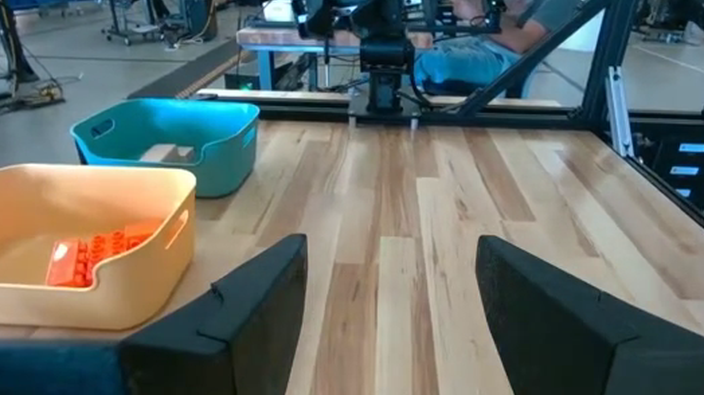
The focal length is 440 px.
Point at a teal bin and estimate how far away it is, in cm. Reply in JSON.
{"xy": [206, 125], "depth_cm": 62.2}
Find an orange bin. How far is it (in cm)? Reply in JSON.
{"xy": [30, 204], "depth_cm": 42.6}
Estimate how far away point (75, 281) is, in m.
0.34
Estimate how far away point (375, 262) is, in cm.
42.3
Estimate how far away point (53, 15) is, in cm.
472.2
